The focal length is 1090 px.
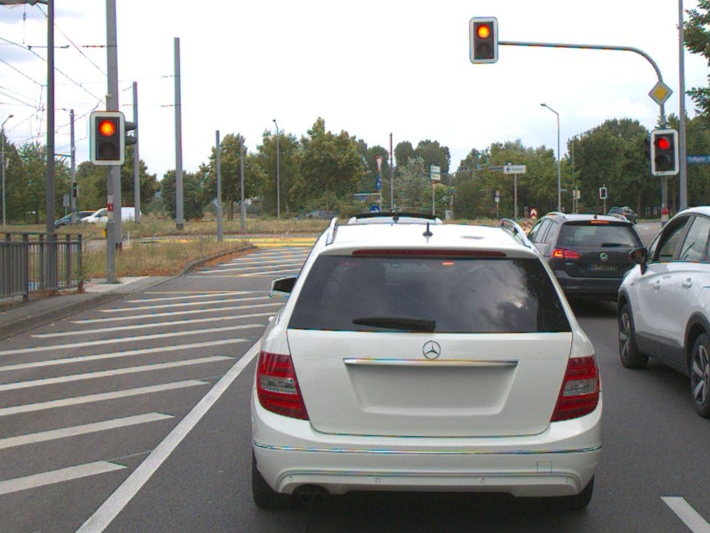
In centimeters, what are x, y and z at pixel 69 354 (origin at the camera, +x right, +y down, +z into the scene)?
(-299, 87, 1168)

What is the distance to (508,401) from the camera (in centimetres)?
483

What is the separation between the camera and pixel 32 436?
24.6 feet

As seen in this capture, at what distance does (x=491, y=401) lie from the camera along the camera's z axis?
480cm

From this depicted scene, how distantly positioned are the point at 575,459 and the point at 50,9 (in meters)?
14.7

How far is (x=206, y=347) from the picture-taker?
12.2 meters

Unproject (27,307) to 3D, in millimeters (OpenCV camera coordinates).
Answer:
(-4508, 528, 15388)

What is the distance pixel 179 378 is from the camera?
10074mm

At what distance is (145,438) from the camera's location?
7.44 meters

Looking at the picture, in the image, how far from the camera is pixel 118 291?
1981cm

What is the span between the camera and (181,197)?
5108 cm

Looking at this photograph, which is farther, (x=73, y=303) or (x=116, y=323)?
(x=73, y=303)

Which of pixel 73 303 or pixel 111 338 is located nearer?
pixel 111 338

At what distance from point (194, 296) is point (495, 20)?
9.96 metres

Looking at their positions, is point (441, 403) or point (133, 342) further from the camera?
point (133, 342)

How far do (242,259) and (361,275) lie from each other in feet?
82.3

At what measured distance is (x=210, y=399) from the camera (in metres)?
8.84

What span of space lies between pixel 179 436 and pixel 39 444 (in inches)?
34.9

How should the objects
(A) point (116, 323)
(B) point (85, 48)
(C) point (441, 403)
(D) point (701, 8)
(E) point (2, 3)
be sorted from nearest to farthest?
(C) point (441, 403) → (A) point (116, 323) → (E) point (2, 3) → (B) point (85, 48) → (D) point (701, 8)

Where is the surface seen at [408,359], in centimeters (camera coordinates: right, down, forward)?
(23, 39, 478)

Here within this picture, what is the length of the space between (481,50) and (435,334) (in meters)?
20.4

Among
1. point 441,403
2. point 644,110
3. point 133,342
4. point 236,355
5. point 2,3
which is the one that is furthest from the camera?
point 644,110

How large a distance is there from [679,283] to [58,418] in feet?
16.5
